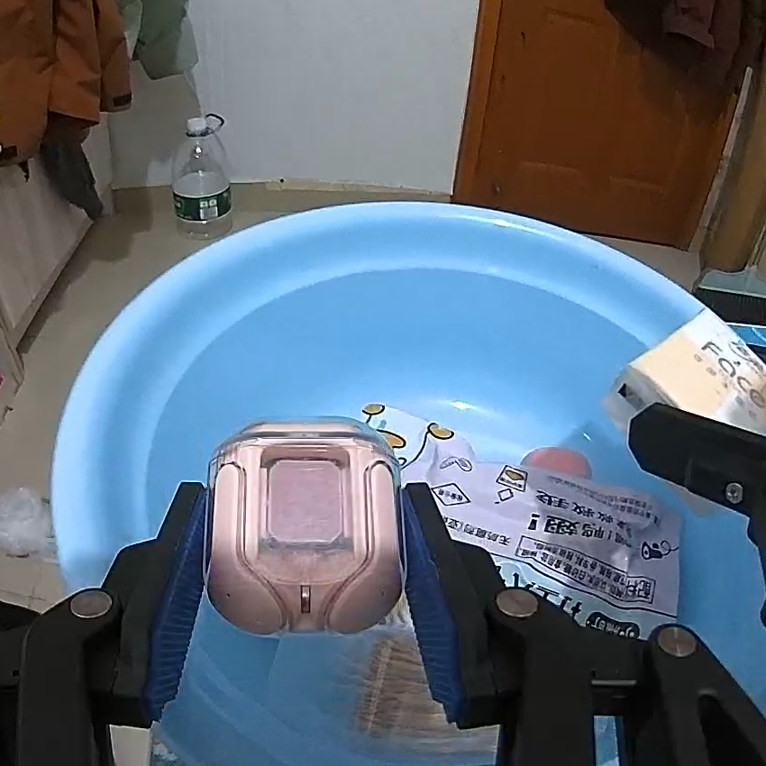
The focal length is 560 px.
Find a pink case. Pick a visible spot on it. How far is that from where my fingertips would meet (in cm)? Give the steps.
Where the fingertips would meet: pixel (302, 500), depth ≈ 13.1 cm
Pink case: pixel (303, 551), depth ≈ 9.7 cm
Ahead = object depth − fingertip depth = 9.7 − 13.1 = -3.4 cm
Right of the fingertips ≈ 0.0 cm
Down from the fingertips ≈ 0.1 cm
Total distance = √(ahead² + right² + down²) = √((-3.4)² + 0.0² + 0.1²) = 3.4 cm
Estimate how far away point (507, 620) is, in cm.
6.9
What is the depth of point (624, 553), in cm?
17.0
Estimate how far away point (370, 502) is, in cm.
10.4
